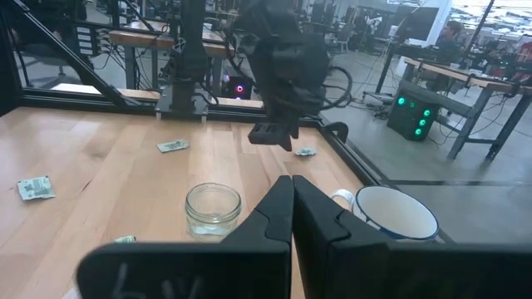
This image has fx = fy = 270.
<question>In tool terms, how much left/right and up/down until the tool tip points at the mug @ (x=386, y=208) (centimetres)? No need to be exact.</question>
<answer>Shift it 13 centimeters right and 12 centimeters down.</answer>
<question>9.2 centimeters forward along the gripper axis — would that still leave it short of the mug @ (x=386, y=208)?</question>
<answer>yep</answer>
